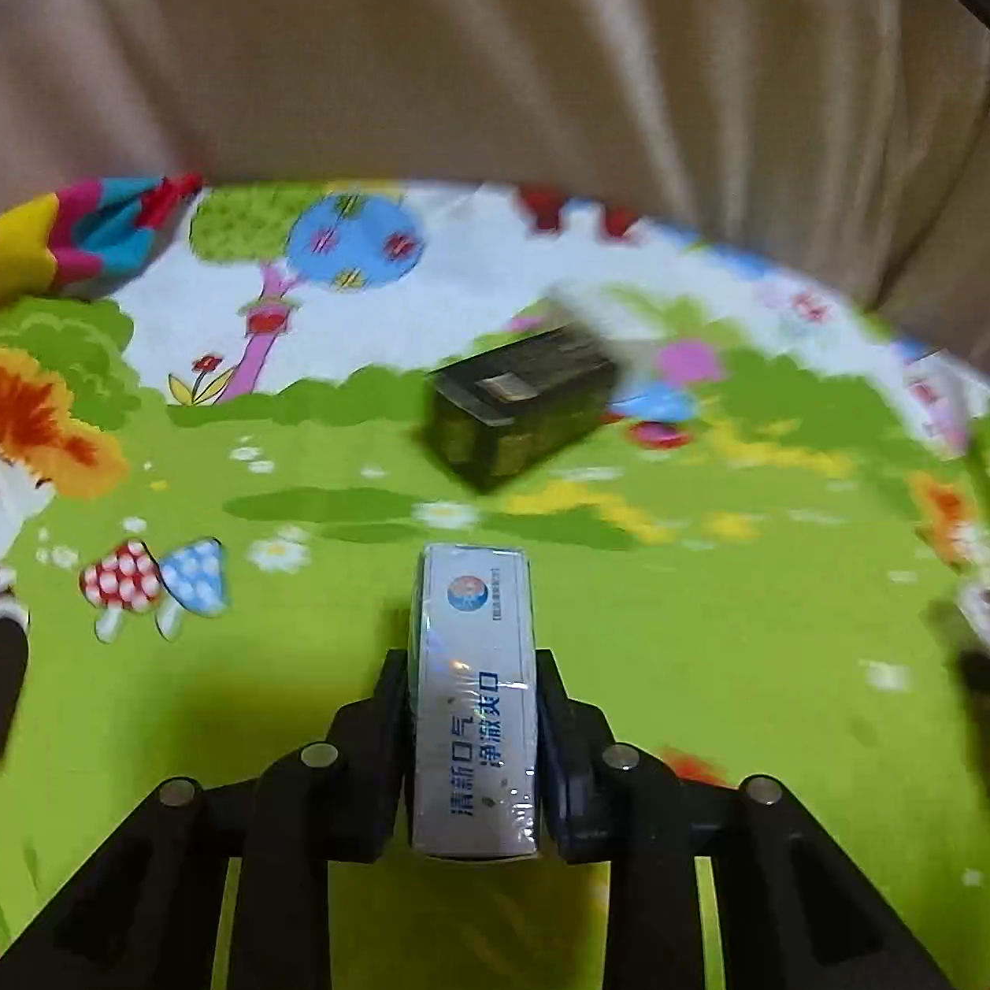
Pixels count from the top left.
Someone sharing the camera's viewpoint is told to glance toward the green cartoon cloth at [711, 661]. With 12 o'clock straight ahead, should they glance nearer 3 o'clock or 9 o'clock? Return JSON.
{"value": "3 o'clock"}

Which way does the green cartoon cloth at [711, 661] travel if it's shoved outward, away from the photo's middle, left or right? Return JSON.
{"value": "right"}

